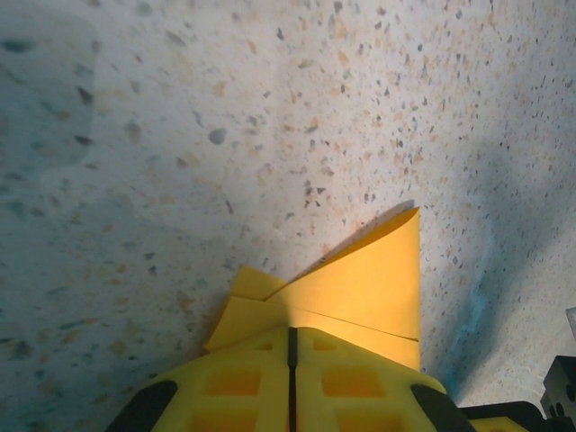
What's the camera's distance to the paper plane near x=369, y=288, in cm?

From the viewpoint of this photo, the paper plane near x=369, y=288 is 10.8cm away.

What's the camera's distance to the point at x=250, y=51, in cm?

From the viewpoint of this photo, the point at x=250, y=51 is 6.8cm away.

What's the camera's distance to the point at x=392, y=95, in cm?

From the viewpoint of this photo, the point at x=392, y=95 is 9.7cm away.

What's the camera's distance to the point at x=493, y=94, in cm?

From the viewpoint of this photo, the point at x=493, y=94 is 13.2cm away.

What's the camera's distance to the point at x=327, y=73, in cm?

From the viewpoint of this photo, the point at x=327, y=73 is 8.0cm away.

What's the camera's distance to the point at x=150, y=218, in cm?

From the viewpoint of this photo, the point at x=150, y=218 is 6.4cm away.

